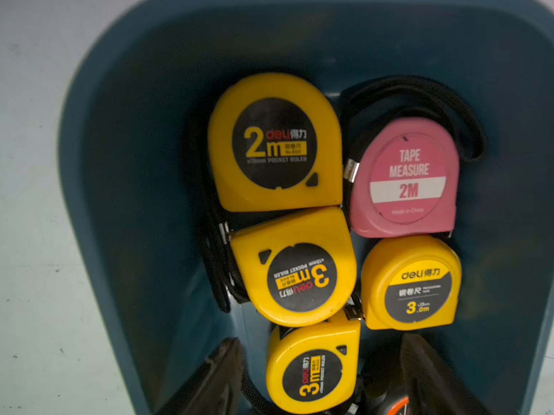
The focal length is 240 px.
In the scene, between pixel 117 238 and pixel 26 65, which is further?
pixel 26 65

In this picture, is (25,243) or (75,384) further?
(75,384)

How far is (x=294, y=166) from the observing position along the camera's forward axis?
0.340ft

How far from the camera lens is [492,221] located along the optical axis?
10.5cm

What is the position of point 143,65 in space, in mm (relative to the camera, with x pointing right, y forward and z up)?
(-34, 68, 34)

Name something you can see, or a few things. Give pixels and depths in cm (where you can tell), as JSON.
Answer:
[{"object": "black straps", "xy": [215, 268], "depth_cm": 12.4}, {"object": "orange tape measure", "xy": [397, 412]}]

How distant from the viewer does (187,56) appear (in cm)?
7.5

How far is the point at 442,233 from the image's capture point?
0.13 metres

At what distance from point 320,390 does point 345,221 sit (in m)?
0.09

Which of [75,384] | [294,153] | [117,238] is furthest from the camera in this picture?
[75,384]

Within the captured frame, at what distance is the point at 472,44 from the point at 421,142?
40 mm

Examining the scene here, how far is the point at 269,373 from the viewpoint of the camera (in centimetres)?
13.1

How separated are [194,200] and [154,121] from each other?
4.1 cm

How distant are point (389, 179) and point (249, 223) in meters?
0.07

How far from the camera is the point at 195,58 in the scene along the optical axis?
3.08 inches

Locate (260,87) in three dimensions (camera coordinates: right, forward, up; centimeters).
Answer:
(-0.6, 9.6, 4.4)

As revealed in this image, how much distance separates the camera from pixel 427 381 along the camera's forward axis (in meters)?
0.07

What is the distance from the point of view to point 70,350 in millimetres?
162
